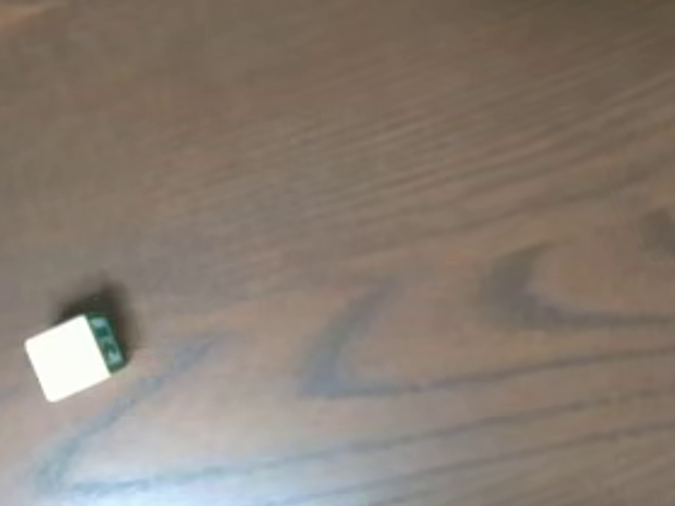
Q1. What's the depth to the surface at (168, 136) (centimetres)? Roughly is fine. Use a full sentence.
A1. In camera coordinates, the surface at (168, 136) has a depth of 38 cm.

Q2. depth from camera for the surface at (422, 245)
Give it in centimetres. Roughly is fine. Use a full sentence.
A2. In this image, the depth of the surface at (422, 245) is roughly 37 cm.

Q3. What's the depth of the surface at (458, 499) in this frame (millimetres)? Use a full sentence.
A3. The estimated depth of the surface at (458, 499) from the camera is 369 mm.

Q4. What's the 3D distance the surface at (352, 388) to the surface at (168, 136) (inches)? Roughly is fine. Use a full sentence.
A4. The segment joining the surface at (352, 388) and the surface at (168, 136) has a length of 6 in.

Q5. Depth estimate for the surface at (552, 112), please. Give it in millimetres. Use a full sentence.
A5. The camera is separated from the surface at (552, 112) by 372 mm.

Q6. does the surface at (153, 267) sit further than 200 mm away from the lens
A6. yes

